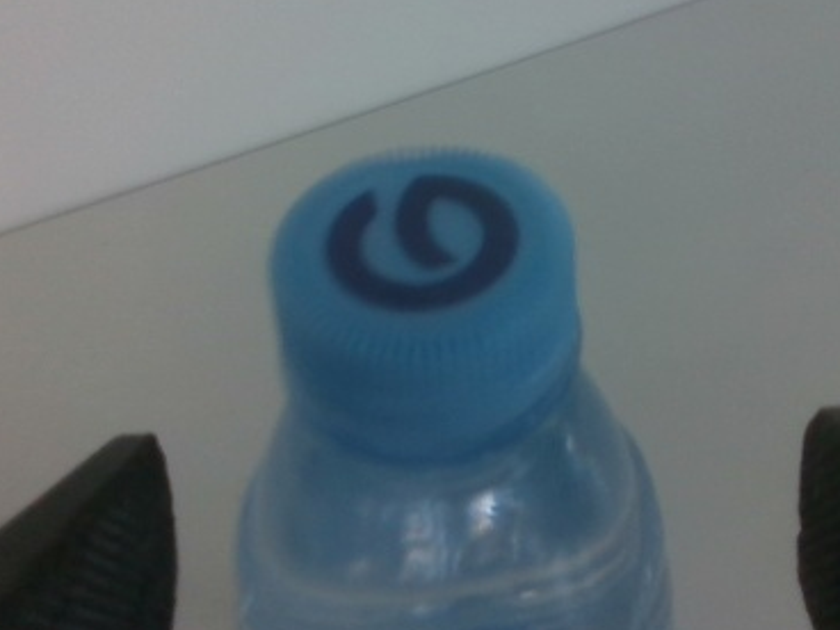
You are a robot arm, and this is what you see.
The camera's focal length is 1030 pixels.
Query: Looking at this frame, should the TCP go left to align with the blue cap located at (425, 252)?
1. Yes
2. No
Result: 1. Yes
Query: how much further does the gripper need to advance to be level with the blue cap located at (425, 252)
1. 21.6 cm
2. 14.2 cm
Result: 1. 21.6 cm
